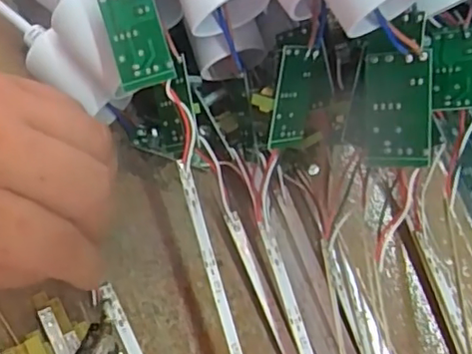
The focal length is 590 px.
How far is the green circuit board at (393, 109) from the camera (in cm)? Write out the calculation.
Edge pixels: (397, 53), (397, 167)
Physical size ≈ 3.8 cm
Apparent size = 167 − 53 = 114 px
Depth = focal length × physical size / apparent size = 590 × 3.8 / 114 = 19.7 cm
